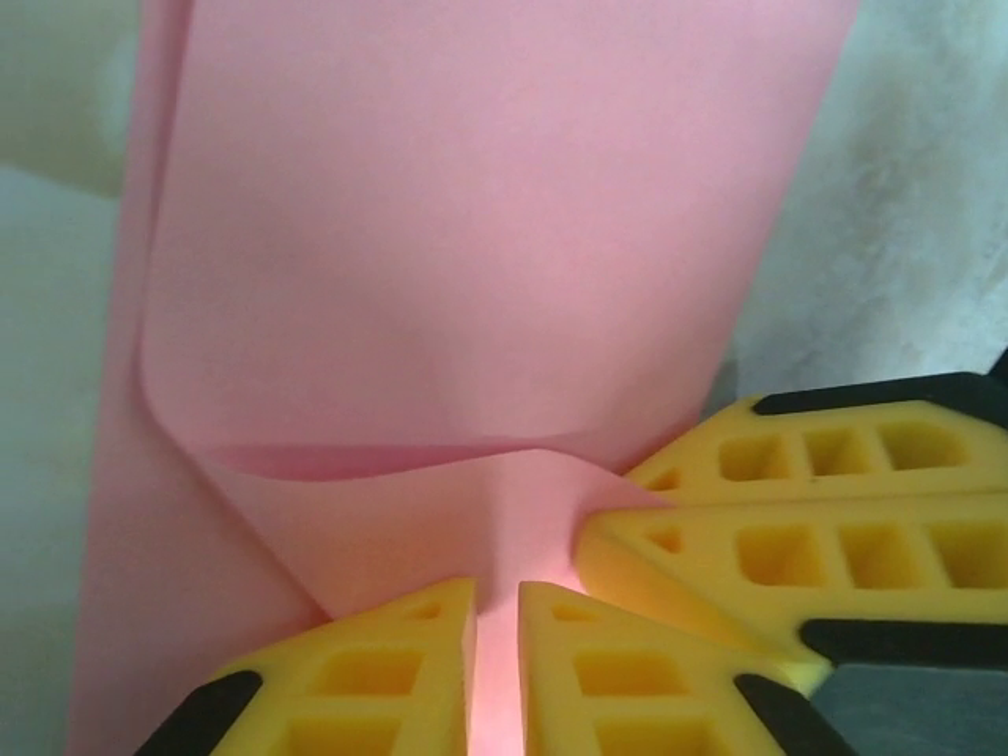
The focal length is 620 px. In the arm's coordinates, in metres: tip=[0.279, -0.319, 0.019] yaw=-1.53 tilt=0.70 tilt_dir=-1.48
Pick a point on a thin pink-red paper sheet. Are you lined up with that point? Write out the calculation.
Thin pink-red paper sheet: pixel (443, 240)
Where the gripper would land, going straight down: (489, 600)
Offset right in the image: about -0.006 m
Offset up in the image: about 0.055 m
Image right, in the arm's axes = (cos(yaw), sin(yaw)) = (cos(-1.53), sin(-1.53)) = (0.041, -0.999)
Image up, in the arm's axes = (-sin(yaw), cos(yaw)) = (0.999, 0.041)
Move = offset right * image right + offset up * image up = -0.006 * (0.041, -0.999) + 0.055 * (0.999, 0.041) = (0.055, 0.008) m
Target = tip + move = (0.279, -0.319) + (0.055, 0.008) = (0.334, -0.311) m
Length of the move = sqrt(0.055^2 + 0.008^2) = 0.056 m
Lined up (within 0.02 m)? 0.056 >= 0.02, so no
